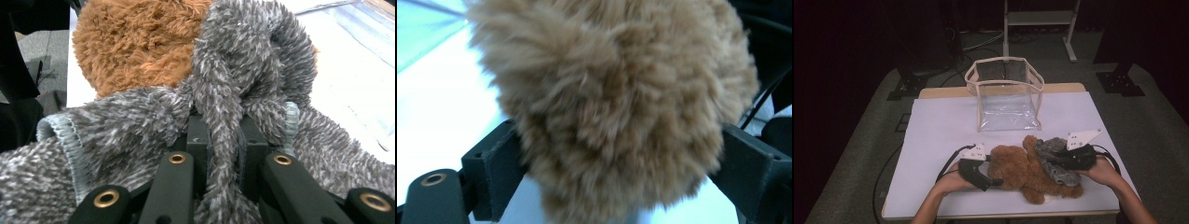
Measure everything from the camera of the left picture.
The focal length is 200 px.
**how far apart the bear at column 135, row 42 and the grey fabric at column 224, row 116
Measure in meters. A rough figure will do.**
0.10 m

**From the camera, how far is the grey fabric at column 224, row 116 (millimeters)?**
86 mm

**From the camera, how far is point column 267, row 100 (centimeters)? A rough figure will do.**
10 cm

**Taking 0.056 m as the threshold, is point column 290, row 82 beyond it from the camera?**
yes

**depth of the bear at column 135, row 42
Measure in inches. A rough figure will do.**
6 in

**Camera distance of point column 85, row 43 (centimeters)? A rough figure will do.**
16 cm

